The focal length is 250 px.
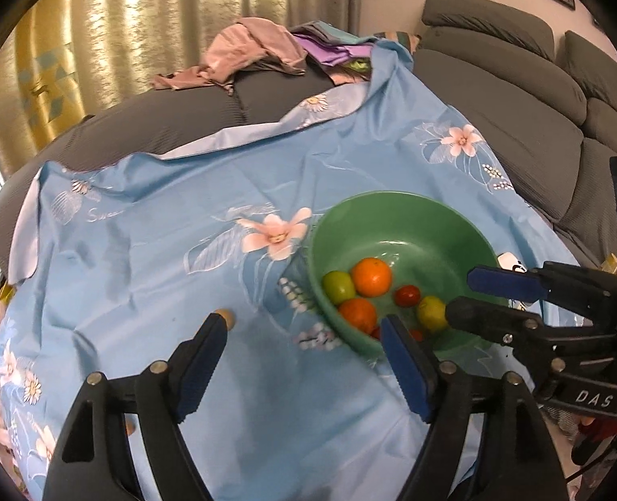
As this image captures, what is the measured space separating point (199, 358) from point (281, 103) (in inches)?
23.23

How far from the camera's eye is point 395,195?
11.31 inches

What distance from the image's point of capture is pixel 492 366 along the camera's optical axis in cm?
19.8

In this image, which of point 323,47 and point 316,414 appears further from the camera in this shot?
point 323,47

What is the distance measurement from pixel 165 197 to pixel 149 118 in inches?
7.49

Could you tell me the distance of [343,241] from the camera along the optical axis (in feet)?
0.947

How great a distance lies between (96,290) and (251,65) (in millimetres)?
579

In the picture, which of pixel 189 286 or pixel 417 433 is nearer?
pixel 417 433

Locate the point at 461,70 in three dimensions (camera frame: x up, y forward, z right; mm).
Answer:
(590, 527, 501)

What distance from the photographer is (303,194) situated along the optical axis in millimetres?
377

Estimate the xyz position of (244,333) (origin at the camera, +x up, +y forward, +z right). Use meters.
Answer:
(-0.089, 0.248, -0.068)

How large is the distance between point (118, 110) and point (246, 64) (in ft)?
1.028

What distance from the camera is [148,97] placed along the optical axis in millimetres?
398

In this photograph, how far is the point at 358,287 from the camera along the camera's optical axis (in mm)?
259

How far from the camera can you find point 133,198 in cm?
41.2

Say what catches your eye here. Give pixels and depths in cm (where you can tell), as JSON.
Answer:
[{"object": "grey sofa", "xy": [518, 124]}, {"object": "green bowl", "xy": [403, 220], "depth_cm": 30.2}, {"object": "small brown fruit", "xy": [228, 319]}, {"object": "blue cloth", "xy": [165, 232], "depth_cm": 34.6}]

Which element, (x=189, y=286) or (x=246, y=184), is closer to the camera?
(x=189, y=286)

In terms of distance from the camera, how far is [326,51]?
49.2 centimetres
